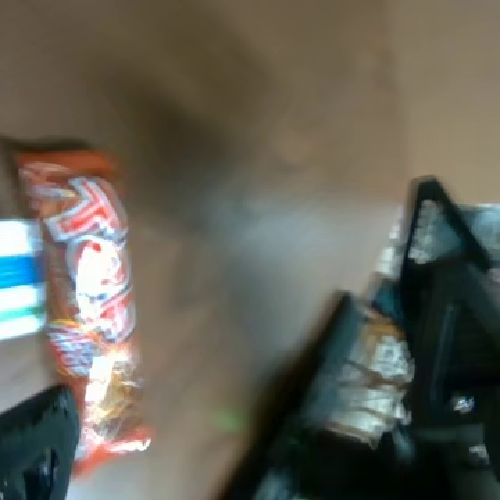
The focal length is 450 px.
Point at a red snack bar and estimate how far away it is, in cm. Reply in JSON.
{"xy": [70, 189], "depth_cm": 22.9}
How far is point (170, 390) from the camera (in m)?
0.314
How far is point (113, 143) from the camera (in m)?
0.266
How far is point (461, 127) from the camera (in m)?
0.780
